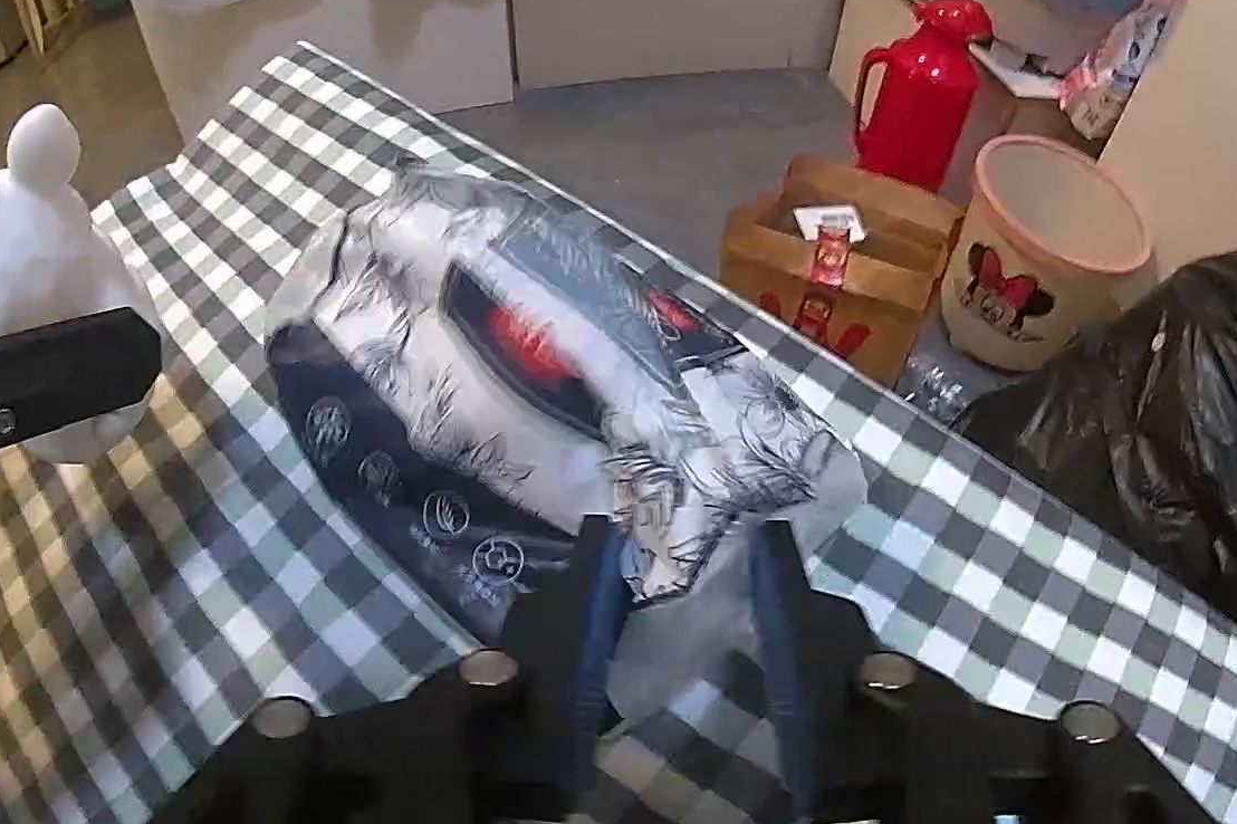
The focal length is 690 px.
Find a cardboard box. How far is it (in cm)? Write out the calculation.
Location: (874, 313)
Edge pixels: (737, 206), (934, 301)
Size in the image = sqrt((934 - 737)^2 + (301 - 206)^2) = 219 px
Physical size: about 19.4 cm
Depth = focal length * physical size / size in the image = 690 * 19.4 / 219 = 61.1 cm
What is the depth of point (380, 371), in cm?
12.6
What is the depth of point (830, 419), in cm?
16.7
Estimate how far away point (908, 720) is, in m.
0.07
